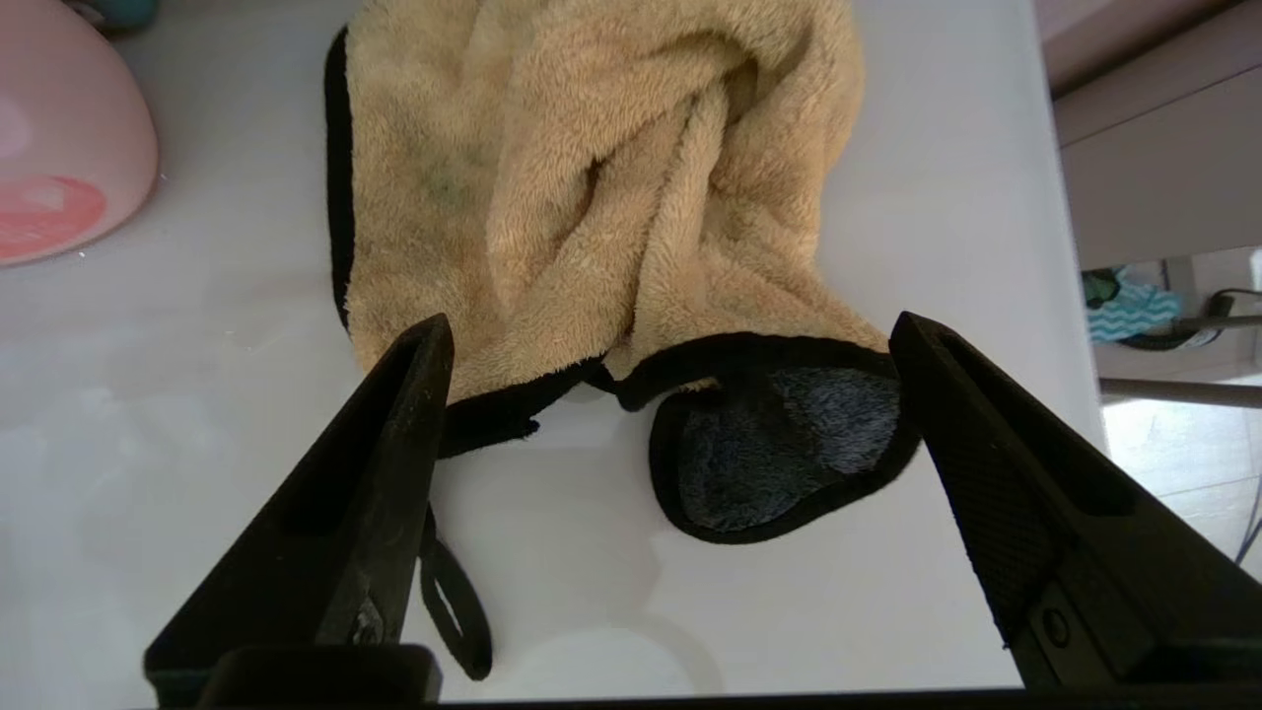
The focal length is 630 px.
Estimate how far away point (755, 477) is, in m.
0.175
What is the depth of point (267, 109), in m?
0.179
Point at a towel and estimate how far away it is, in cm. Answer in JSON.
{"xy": [585, 144], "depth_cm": 13.7}
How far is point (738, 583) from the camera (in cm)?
19.3
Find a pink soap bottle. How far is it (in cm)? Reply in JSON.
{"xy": [76, 126], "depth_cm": 13.9}
